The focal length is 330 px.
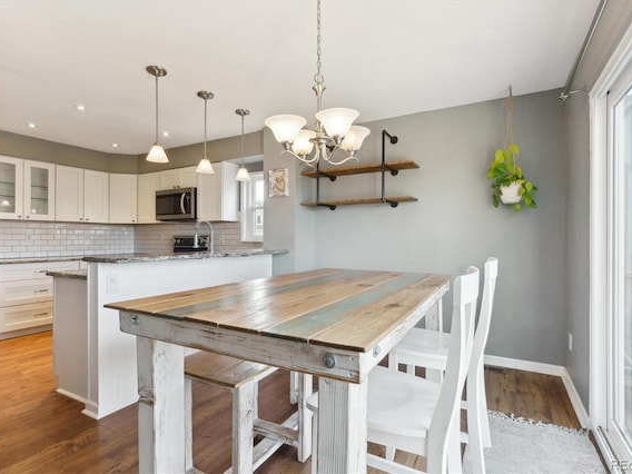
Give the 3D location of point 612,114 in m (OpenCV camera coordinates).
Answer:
(1.64, -0.68, 1.80)

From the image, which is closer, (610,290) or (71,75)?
(610,290)

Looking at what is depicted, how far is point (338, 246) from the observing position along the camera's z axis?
12.3 ft

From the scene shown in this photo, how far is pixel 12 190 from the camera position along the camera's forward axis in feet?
13.7

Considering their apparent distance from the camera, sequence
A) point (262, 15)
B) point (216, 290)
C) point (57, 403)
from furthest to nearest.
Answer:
point (57, 403), point (262, 15), point (216, 290)

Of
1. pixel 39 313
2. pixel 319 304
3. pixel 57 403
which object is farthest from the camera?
pixel 39 313

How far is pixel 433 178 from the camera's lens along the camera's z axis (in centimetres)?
321

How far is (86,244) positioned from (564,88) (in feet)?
19.9

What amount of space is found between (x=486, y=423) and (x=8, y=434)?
2.74 m

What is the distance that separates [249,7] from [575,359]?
307cm

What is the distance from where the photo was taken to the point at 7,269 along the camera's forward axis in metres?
3.82

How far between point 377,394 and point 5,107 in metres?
4.27

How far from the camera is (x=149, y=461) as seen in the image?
4.17 ft

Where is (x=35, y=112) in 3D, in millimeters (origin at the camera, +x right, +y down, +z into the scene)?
(-2827, -1252, 3458)

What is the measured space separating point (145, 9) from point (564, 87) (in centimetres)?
304

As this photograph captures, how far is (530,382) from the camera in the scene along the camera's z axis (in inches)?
102

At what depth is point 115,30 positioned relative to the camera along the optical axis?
2.07 meters

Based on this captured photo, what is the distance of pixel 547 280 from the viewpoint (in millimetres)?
2723

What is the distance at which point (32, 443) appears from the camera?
6.28 ft

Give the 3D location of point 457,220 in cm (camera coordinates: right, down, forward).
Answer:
(134, -15, 310)

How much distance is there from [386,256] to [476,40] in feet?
6.61

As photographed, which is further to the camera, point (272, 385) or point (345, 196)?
point (345, 196)

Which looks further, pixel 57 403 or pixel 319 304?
pixel 57 403
